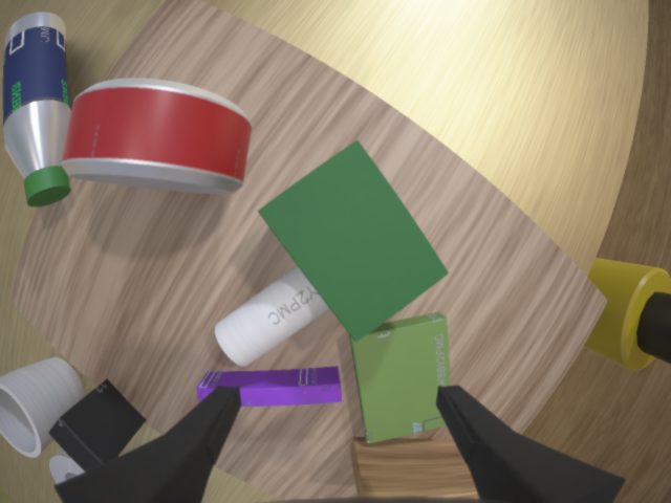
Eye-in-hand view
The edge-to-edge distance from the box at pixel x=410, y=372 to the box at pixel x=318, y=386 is 9 mm.
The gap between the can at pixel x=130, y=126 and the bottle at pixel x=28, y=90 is 32 mm.
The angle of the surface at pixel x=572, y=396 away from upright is 0°.
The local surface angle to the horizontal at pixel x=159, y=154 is 32°.
